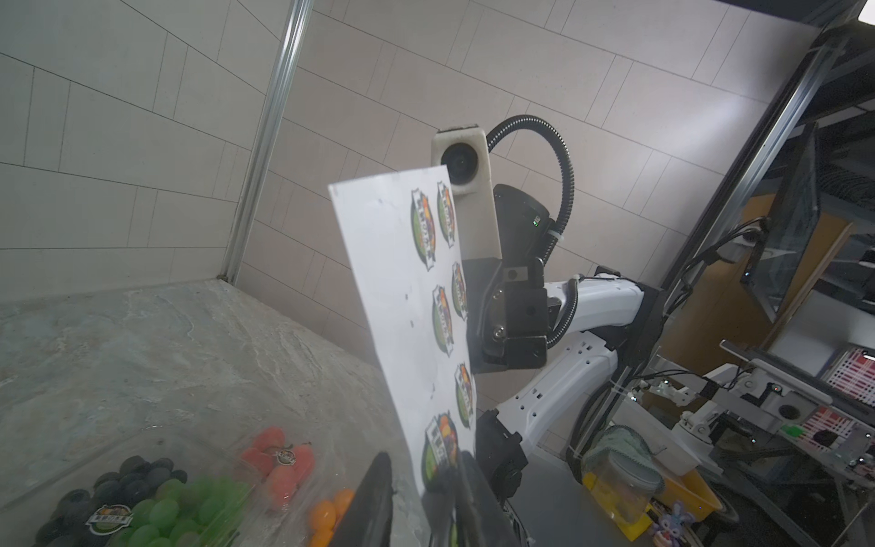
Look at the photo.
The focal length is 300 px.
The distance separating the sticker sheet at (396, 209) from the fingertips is 7.1 centimeters.
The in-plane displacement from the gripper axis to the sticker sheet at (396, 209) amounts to 0.7 centimeters left and 6.9 centimeters up.
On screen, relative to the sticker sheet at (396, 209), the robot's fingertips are lower.
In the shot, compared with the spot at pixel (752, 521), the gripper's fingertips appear higher.
